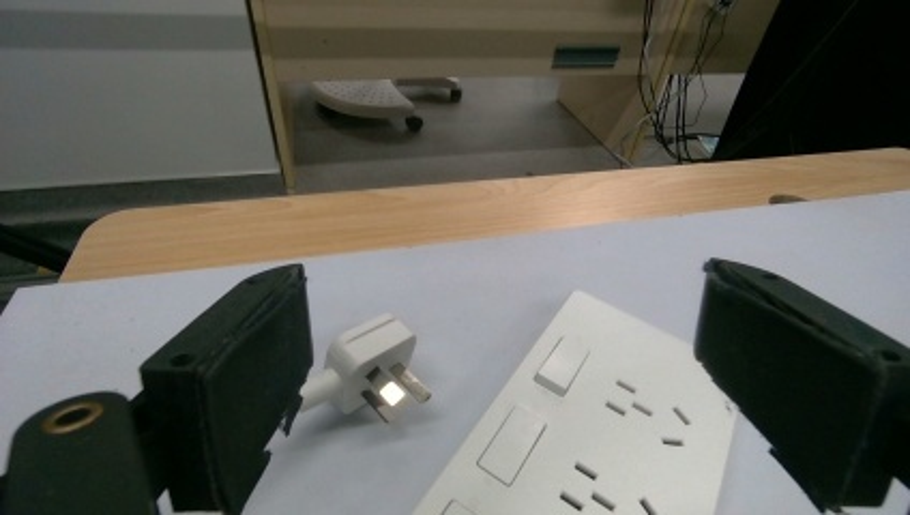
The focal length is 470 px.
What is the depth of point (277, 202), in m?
0.347
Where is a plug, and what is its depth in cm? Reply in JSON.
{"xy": [365, 376], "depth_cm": 18.6}
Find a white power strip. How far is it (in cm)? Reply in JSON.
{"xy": [597, 438], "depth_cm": 17.5}
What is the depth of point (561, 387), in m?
0.189
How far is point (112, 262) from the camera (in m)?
0.287
